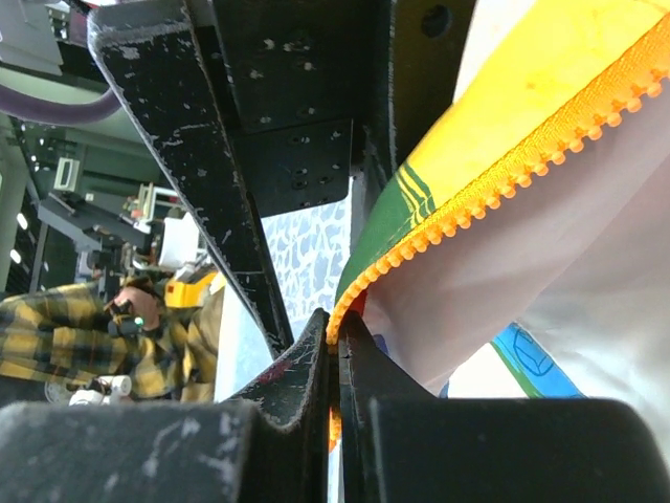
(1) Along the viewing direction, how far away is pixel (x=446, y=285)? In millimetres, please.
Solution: Approx. 157mm.
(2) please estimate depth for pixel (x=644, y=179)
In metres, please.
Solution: Approx. 0.166m.
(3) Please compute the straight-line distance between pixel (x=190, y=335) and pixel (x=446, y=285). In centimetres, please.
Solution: Approx. 99.3cm.
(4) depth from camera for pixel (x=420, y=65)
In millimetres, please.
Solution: Approx. 109mm.
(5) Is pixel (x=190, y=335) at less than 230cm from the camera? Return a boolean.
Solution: True
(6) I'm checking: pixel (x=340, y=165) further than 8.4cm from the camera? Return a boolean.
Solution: True
